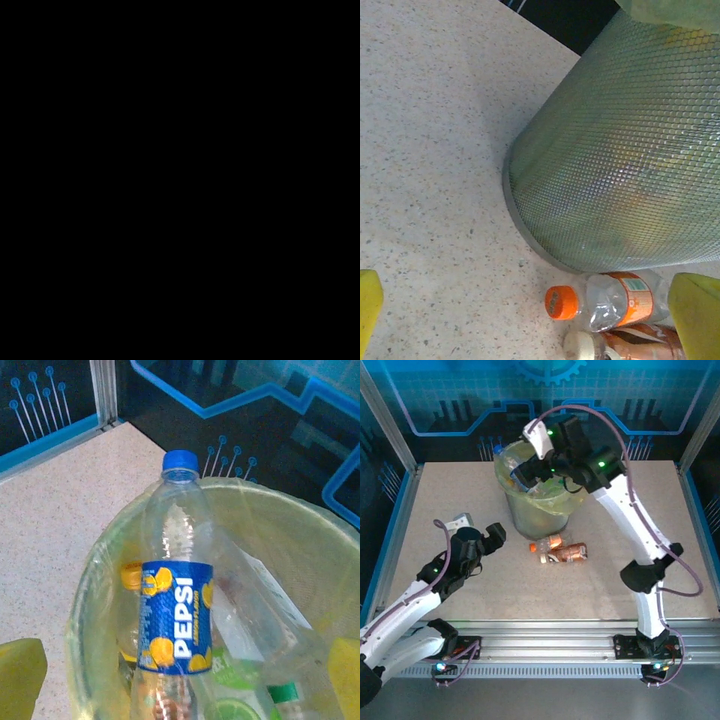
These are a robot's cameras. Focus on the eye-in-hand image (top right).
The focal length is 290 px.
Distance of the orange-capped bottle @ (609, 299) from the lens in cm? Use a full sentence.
The estimated depth of the orange-capped bottle @ (609, 299) from the camera is 29.3 centimetres.

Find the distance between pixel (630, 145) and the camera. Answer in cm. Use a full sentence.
The depth of pixel (630, 145) is 20.8 centimetres.

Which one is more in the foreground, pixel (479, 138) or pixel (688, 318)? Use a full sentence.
Of pixel (479, 138) and pixel (688, 318), the shallower in depth is pixel (688, 318).

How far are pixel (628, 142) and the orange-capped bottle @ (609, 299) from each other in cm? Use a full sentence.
The direct distance between pixel (628, 142) and the orange-capped bottle @ (609, 299) works out to 16.8 centimetres.

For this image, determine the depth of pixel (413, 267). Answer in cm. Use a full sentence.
Pixel (413, 267) has a depth from the camera of 25.1 centimetres.

